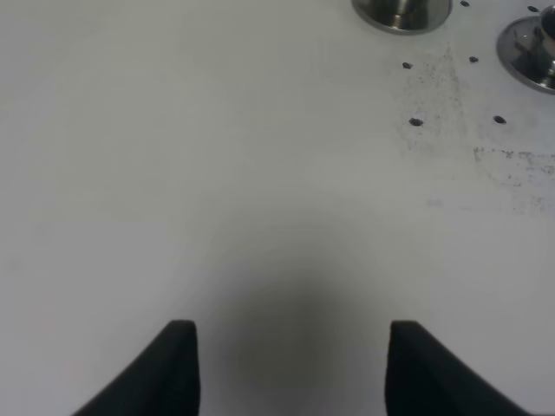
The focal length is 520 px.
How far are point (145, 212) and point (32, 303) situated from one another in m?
0.09

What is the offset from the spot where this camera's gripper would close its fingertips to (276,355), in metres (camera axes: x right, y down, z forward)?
(-0.007, 0.054, 0.181)

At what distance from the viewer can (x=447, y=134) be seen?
0.42 meters

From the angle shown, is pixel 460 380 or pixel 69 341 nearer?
pixel 460 380

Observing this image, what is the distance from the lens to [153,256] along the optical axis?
33.6cm

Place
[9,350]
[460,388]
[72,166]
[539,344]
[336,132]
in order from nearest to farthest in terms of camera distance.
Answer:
[460,388] < [9,350] < [539,344] < [72,166] < [336,132]

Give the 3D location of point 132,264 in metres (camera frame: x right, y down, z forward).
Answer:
(-0.094, 0.034, 0.331)

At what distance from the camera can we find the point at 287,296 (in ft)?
1.07

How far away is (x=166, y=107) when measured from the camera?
0.41m

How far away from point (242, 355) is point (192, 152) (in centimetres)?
15.7

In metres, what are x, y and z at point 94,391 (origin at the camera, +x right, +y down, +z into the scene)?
(-0.101, 0.097, 0.287)

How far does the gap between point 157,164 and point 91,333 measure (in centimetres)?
12.9

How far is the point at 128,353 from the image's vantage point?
300mm

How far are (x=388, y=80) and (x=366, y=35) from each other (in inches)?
2.28

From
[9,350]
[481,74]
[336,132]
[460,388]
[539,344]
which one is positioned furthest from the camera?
[481,74]

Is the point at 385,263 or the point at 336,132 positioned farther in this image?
the point at 336,132

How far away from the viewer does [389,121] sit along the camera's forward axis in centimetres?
41.9

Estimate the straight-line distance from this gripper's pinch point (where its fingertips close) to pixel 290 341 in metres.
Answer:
0.19

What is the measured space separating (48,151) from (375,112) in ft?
0.82

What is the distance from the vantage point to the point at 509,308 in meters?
0.33

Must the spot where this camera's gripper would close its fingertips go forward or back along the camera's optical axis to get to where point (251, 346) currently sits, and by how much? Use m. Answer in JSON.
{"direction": "forward", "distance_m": 0.183}

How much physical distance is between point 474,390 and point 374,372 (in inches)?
8.84

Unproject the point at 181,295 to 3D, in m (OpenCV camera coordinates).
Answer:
(-0.061, 0.051, 0.322)

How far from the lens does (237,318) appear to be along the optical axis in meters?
0.32

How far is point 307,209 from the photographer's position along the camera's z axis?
36.5 centimetres

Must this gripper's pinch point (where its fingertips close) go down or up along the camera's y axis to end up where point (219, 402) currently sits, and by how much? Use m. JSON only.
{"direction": "down", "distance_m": 0.074}

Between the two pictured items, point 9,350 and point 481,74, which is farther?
point 481,74
